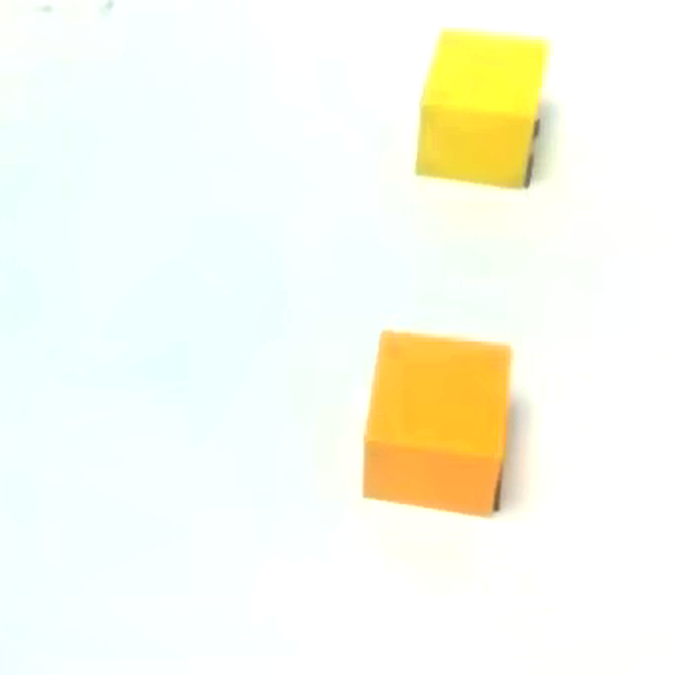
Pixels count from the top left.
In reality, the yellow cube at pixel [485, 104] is 4.0 cm wide.
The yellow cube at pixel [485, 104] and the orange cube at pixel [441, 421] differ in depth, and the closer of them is the orange cube.
